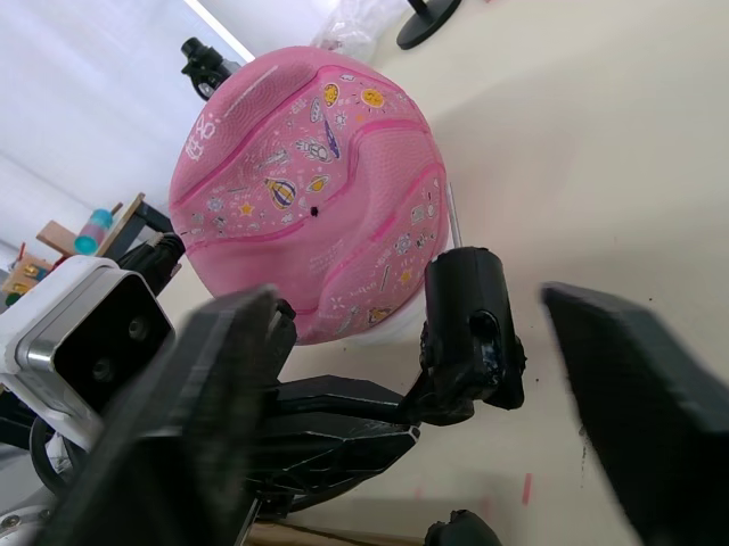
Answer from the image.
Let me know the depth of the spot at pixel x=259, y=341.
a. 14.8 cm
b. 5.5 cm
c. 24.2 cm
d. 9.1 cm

d

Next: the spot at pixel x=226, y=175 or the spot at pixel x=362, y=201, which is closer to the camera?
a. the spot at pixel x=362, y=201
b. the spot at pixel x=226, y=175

a

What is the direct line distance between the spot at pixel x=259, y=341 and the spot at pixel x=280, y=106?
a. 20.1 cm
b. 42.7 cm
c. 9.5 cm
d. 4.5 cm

a

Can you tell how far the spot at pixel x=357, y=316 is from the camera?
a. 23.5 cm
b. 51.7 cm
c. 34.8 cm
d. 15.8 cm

a

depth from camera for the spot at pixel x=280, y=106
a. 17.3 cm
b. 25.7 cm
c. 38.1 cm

b

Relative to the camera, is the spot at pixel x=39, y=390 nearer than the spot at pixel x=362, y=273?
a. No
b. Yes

b

